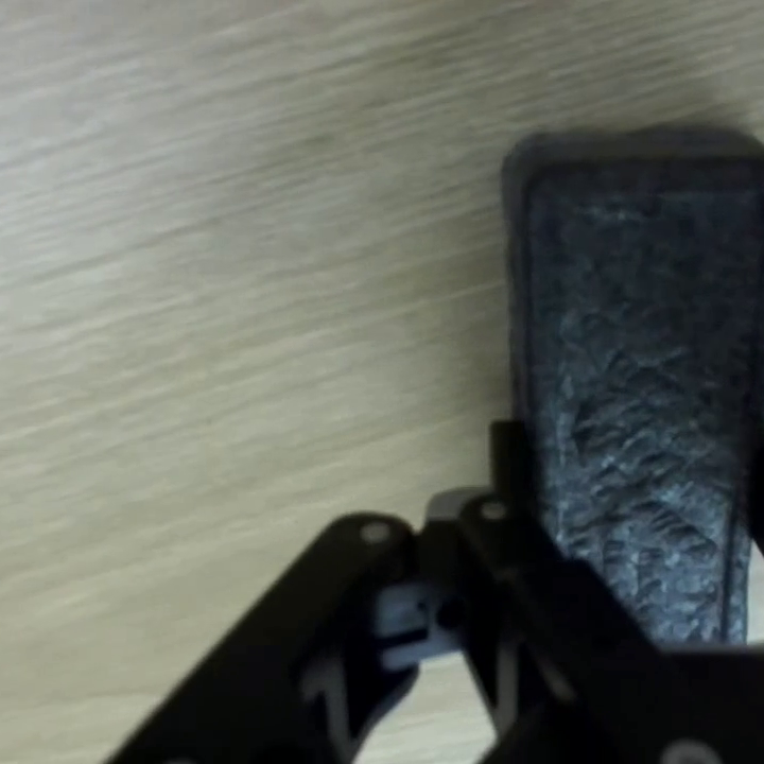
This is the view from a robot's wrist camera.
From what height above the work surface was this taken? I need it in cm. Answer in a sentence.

The lens's height over the work surface is 15.9 centimeters.

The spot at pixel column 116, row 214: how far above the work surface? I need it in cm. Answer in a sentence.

Relative to the work surface, the height of the spot at pixel column 116, row 214 is 0.0 centimeters.

